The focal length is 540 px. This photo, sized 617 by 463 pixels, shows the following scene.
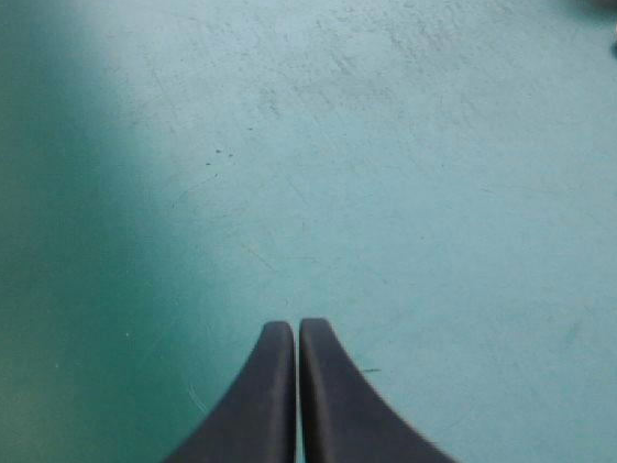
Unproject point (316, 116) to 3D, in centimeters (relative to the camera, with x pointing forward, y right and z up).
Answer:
(39.7, 0.6, 8.5)

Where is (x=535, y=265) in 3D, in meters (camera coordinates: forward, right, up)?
(0.304, 0.123, -0.018)

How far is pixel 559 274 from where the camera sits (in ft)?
0.98

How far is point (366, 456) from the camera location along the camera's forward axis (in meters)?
0.07

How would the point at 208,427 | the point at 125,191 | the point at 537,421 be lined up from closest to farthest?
1. the point at 208,427
2. the point at 537,421
3. the point at 125,191

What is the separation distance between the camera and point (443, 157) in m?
0.36

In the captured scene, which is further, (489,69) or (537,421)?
(489,69)

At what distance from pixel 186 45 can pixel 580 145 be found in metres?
0.32

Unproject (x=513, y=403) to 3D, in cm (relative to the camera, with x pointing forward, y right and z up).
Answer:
(26.0, 9.5, -8.0)

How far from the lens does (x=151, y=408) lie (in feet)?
0.90

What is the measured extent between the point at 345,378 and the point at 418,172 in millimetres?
278

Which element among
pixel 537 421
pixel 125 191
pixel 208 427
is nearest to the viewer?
pixel 208 427

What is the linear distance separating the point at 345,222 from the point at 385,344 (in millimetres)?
83

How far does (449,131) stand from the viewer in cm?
37.4

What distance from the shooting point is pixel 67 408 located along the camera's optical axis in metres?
0.28

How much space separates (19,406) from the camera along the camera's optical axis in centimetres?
28.0

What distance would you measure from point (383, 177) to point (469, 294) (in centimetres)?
9.7

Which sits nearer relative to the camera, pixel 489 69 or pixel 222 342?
pixel 222 342

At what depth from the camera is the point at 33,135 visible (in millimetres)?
414

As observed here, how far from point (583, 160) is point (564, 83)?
0.08 metres

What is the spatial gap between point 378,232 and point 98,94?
0.876ft

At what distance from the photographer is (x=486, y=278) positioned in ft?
0.99
